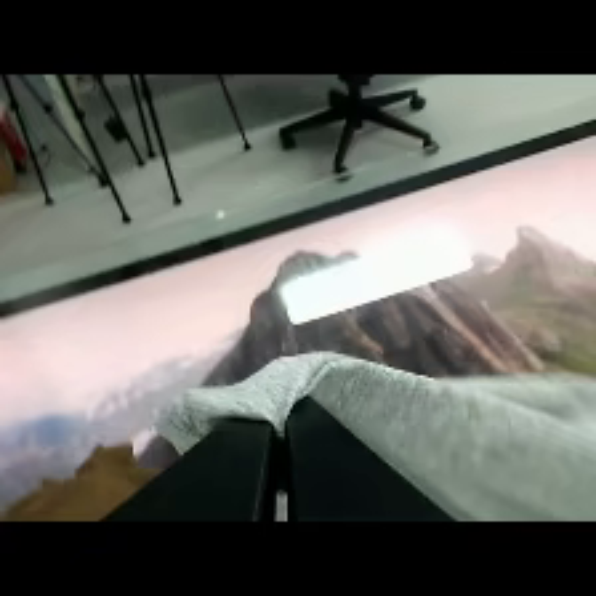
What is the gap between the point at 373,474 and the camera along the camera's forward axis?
0.407 ft

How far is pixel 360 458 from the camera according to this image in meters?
0.130
